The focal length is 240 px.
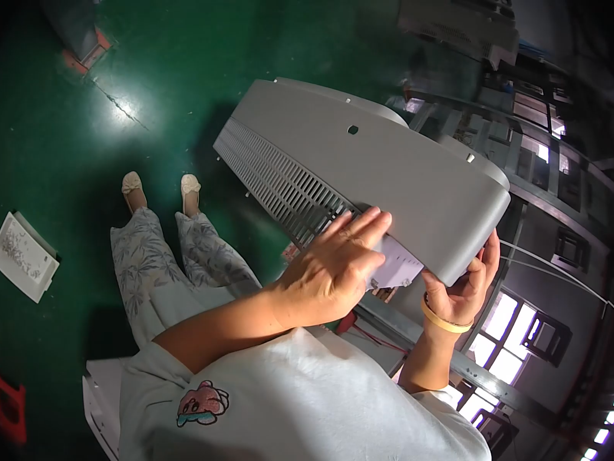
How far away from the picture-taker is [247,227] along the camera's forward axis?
1.38m

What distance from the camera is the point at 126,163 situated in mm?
747

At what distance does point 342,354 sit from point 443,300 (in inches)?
4.96

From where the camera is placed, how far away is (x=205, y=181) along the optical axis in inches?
43.04

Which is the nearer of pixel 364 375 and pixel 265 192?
pixel 364 375

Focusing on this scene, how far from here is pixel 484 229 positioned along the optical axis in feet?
0.59

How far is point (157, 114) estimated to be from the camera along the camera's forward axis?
30.20 inches

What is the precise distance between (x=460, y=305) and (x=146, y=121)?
44.44 inches

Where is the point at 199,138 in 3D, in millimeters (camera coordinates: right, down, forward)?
(-501, -435, 971)

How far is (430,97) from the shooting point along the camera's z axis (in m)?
1.83

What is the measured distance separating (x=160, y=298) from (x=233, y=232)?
0.97 metres

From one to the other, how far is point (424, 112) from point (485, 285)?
2.33m

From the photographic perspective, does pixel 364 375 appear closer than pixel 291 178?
Yes

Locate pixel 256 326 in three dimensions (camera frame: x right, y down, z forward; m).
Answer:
(-0.055, 0.103, 0.236)

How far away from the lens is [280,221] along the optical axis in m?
0.34

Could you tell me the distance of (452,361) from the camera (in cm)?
91.4

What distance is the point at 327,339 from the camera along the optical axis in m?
0.26

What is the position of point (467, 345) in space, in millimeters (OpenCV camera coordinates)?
(1314, 922, 1424)

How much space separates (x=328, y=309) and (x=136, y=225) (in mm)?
716

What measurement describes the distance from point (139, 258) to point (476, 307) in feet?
2.19
